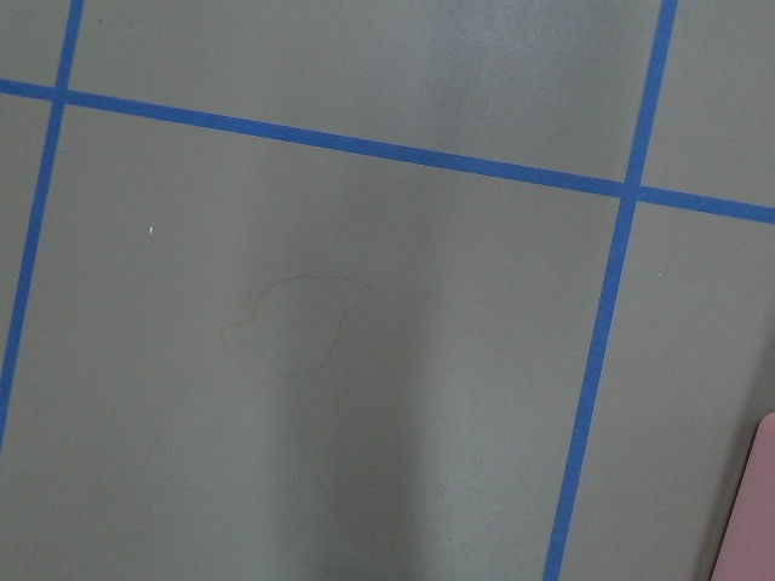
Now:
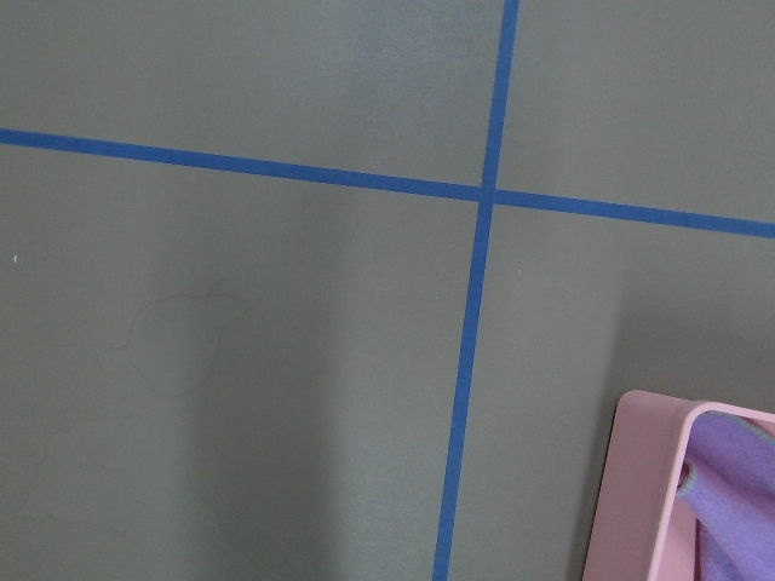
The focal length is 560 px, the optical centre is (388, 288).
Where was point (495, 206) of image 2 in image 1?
[639, 204]
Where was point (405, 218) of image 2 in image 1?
[538, 211]
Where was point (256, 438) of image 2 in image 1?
[370, 425]
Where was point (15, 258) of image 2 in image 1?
[150, 229]
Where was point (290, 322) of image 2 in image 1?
[411, 311]
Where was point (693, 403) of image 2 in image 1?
out of view
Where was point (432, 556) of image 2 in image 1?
[543, 562]
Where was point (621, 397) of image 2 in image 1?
[764, 419]
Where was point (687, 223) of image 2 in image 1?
out of view
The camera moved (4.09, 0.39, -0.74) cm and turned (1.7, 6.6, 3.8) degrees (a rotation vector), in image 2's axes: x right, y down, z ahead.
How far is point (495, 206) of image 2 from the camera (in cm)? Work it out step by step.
In image 1: (639, 204)
Lens distortion: small
Without the rotation = (639, 204) rotated by (-1.7, -6.6, -3.8) degrees = (559, 211)
Shift in x = 559 − 495 = 64 px
Pixels from centre = 559 − 388 = 171 px
Depth = (focal length × move right − pixels from centre × move ahead) / shift = (560 × 4.09 − 171 × (-0.74)) / 64 = (2290.4 − (-126.54)) / 64 = 2416.94 / 64 = 37.8 cm
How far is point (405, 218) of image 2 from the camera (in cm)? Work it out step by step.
In image 1: (538, 211)
Lens distortion: small
Without the rotation = (538, 211) rotated by (-1.7, -6.6, -3.8) degrees = (466, 222)
Shift in x = 466 − 405 = 61 px
Pixels from centre = 466 − 388 = 78 px
Depth = (focal length × move right − pixels from centre × move ahead) / shift = (560 × 4.09 − 78 × (-0.74)) / 61 = (2290.4 − (-57.72)) / 61 = 2348.12 / 61 = 38.5 cm
